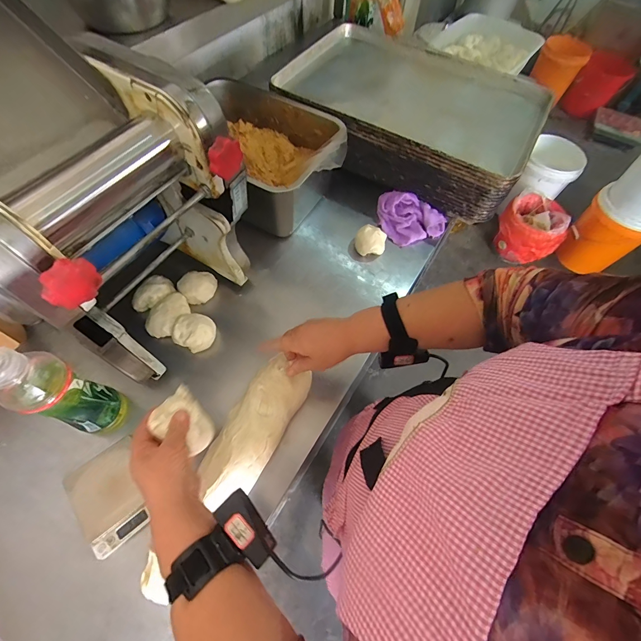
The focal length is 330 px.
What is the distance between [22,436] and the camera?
50.6cm

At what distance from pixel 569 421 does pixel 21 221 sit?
0.43 m

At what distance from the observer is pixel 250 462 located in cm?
45.2

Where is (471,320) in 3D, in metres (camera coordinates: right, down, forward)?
(0.173, 0.000, 0.373)

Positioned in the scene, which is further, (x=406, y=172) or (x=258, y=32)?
(x=258, y=32)

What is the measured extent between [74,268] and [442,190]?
71.5 centimetres

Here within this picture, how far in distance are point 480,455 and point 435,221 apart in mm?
637

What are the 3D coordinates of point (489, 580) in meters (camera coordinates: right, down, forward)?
(0.093, 0.143, 0.179)

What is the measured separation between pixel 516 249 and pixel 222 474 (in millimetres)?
1835

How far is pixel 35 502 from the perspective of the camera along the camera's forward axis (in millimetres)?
465

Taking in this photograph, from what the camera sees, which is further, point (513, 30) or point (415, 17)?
point (415, 17)

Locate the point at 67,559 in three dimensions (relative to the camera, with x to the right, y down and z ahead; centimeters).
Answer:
(-33.7, 31.8, 43.3)

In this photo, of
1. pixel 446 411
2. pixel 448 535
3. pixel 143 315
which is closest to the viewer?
pixel 448 535

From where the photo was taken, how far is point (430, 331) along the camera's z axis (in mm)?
398

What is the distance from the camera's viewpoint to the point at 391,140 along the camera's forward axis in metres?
0.70

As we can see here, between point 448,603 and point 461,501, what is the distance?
55mm

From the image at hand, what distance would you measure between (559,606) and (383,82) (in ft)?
3.33

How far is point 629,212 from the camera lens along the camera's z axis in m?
1.47

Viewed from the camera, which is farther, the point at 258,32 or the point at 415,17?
the point at 415,17

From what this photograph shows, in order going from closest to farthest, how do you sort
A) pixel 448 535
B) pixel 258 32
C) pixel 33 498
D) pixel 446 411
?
pixel 448 535 → pixel 446 411 → pixel 33 498 → pixel 258 32

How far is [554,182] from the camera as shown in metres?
1.75

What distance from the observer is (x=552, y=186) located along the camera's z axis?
177.6 cm

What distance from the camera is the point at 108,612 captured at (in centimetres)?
41.2
